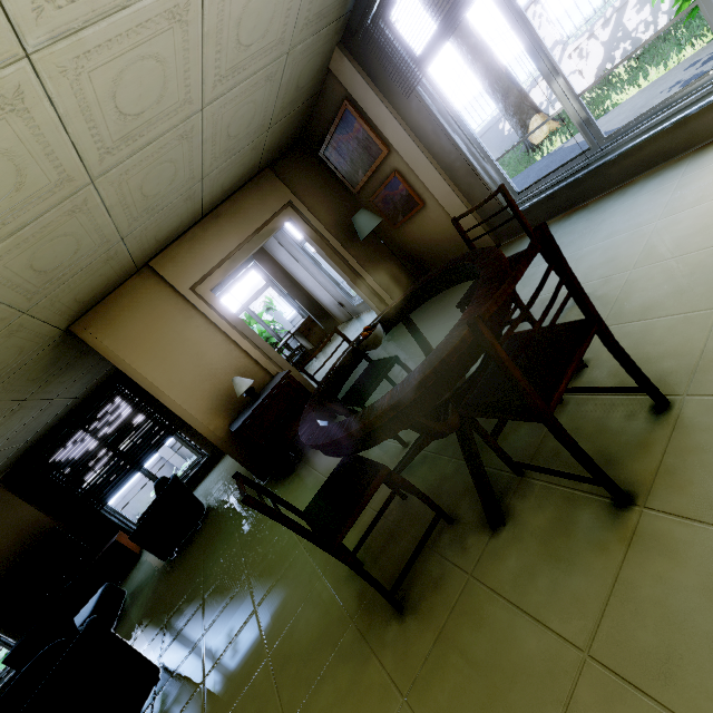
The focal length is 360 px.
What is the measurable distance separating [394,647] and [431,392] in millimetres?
1129

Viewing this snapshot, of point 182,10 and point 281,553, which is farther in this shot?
point 281,553

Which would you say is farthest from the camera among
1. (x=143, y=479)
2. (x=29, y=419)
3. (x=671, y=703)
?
(x=143, y=479)

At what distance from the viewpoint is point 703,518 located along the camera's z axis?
1080 mm

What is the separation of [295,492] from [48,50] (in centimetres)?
341

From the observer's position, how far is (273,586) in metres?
2.58

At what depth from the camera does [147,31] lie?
187 cm

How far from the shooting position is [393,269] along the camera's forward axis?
5.54 m

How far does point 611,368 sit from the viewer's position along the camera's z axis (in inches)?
69.0

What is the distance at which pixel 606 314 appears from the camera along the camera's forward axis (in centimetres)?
206

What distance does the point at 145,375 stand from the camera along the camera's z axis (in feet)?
13.4

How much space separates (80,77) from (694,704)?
324cm

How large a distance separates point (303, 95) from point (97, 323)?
136 inches

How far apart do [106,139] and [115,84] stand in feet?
1.24

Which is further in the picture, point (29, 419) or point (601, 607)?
point (29, 419)

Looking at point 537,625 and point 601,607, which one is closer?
point 601,607

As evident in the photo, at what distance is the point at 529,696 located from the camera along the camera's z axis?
1.08 meters

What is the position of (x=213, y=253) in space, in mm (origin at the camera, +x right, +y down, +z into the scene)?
(-1790, -1288, 4457)

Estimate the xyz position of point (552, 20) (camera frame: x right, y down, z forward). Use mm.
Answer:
(4447, -7641, 8109)

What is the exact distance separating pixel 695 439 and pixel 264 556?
300cm

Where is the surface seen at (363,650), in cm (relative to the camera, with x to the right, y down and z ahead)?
(3, 134, 163)

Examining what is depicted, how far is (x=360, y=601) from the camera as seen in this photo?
1863mm

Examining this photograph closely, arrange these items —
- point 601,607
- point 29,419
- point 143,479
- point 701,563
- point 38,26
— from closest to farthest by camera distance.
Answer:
point 701,563 < point 601,607 < point 38,26 < point 29,419 < point 143,479
